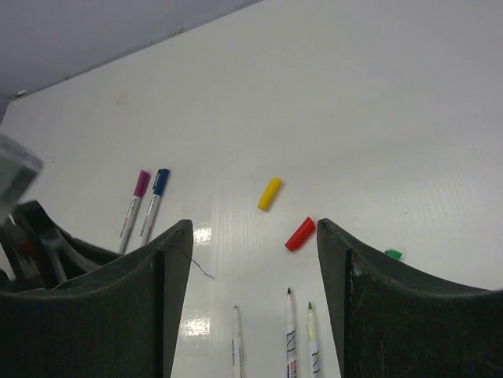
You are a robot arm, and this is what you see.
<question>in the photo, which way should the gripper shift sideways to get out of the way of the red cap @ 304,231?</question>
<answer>left</answer>
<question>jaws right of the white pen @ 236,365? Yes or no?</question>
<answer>yes</answer>
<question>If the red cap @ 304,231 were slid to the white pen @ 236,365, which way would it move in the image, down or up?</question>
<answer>down</answer>
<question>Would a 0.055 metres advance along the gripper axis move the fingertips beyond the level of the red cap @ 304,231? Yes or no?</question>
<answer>no</answer>
